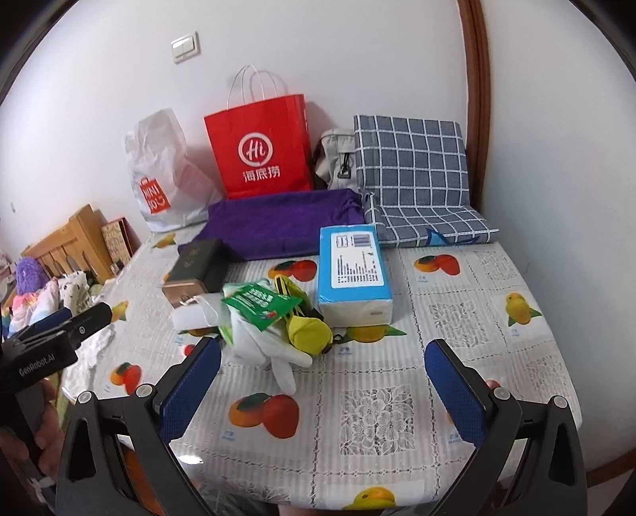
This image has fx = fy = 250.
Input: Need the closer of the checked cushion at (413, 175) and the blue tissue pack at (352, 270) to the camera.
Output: the blue tissue pack
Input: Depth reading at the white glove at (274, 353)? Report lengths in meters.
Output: 0.241 m
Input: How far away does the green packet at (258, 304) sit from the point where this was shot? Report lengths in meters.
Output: 0.272 m
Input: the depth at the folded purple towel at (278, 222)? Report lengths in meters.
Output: 0.529 m
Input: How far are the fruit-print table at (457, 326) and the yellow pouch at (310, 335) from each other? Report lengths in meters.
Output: 0.199 m
